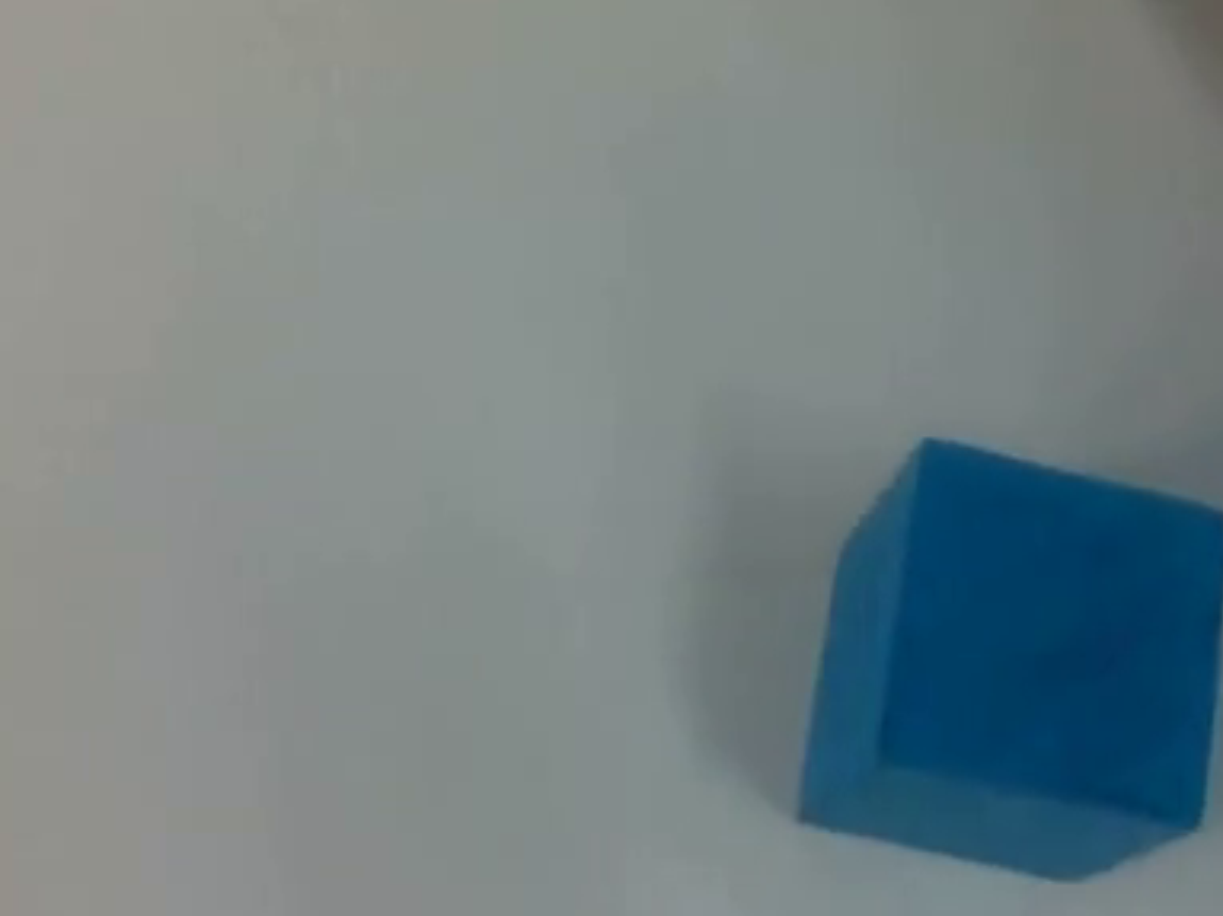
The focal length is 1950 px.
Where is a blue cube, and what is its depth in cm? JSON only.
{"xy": [1017, 710], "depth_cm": 27.8}
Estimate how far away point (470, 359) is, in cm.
32.9
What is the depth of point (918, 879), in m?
0.321
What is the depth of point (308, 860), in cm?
30.3
